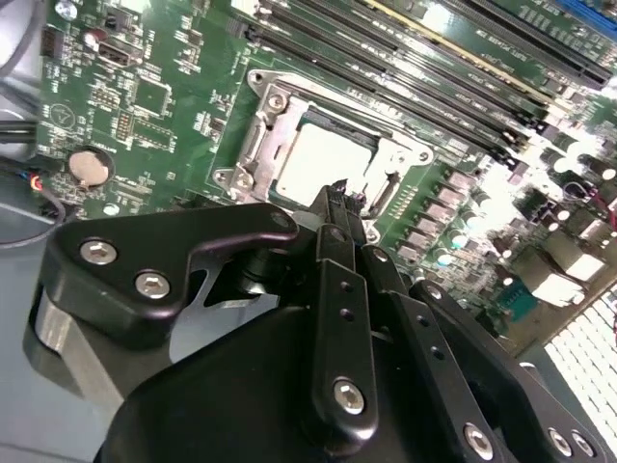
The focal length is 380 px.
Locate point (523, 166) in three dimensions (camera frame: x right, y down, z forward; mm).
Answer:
(105, -30, 185)

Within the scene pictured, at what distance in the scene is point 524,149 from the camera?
18.3 centimetres

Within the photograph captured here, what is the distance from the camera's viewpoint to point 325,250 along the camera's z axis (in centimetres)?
11.2

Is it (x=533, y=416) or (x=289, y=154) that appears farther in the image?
(x=289, y=154)

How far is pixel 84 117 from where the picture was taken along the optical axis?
192 mm

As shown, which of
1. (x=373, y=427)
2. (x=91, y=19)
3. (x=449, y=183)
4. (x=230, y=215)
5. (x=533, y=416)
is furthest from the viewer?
(x=449, y=183)

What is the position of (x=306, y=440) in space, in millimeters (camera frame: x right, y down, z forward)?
(0, 35, 63)

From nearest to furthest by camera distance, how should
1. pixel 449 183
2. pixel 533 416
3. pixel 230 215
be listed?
pixel 533 416 < pixel 230 215 < pixel 449 183

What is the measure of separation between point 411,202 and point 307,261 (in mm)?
121

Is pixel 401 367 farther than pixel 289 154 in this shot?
No

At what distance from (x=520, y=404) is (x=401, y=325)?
0.032 metres

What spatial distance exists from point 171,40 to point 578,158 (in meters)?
0.214

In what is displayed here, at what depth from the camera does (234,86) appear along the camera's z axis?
0.604 feet

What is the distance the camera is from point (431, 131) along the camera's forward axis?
19.4 cm

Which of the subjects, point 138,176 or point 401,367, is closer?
point 401,367

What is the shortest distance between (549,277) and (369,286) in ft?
0.496

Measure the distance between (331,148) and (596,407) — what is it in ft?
0.606

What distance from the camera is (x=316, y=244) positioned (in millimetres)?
115

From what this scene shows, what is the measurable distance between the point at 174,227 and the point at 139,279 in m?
0.021

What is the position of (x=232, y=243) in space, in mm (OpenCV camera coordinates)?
(-19, 4, 97)

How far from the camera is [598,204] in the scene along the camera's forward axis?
0.208 meters

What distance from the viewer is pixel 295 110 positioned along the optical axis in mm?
182

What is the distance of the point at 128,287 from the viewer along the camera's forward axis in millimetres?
70
